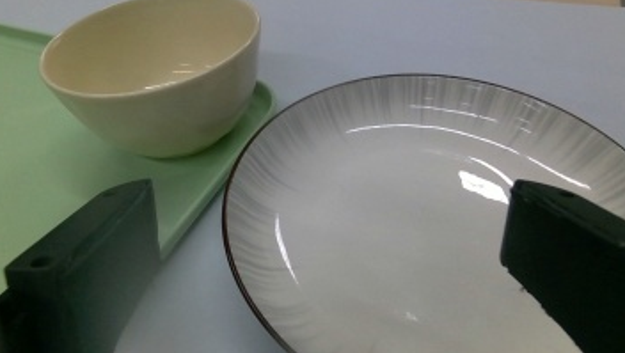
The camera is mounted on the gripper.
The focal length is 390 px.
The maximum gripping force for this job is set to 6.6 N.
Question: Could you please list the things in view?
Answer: A cream bowl, a light green tray, a pale plate with a dark rim, and two dark gripper fingers are in view.

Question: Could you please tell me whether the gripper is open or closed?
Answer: The gripper is open, with its fingers spread well apart.

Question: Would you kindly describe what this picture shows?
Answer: A gripper's two dark fingers reach over a pale surface holding a dark-rimmed plate, beside a cream bowl resting on a green tray.

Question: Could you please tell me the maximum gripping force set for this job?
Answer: The maximum gripping force is set to 6.6 N.

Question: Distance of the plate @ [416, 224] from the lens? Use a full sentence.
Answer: The plate @ [416, 224] sits 19.1 centimeters from the camera.

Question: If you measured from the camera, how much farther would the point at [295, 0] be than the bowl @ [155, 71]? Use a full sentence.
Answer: With the bowl @ [155, 71] set to zero depth, the point at [295, 0] sits at 11.6 centimeters.

